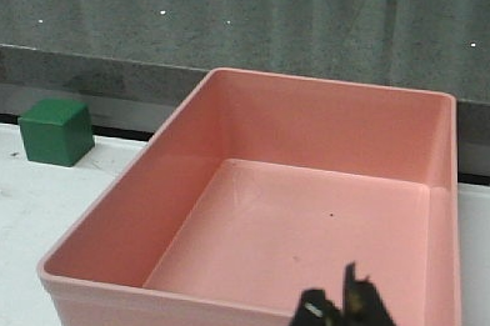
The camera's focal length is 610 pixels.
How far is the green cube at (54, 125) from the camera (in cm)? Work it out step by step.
Physical size ≈ 7.1 cm
Endpoints: (50, 99), (62, 166)
Size in pixels = √((62 - 50)² + (166 - 99)²) = 68 px
Distance from the camera = focal length · physical size / size in pixels = 610 · 7.1 / 68 = 63.7 cm
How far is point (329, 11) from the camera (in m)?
0.818
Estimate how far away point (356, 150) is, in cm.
62.1
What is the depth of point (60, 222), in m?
0.550
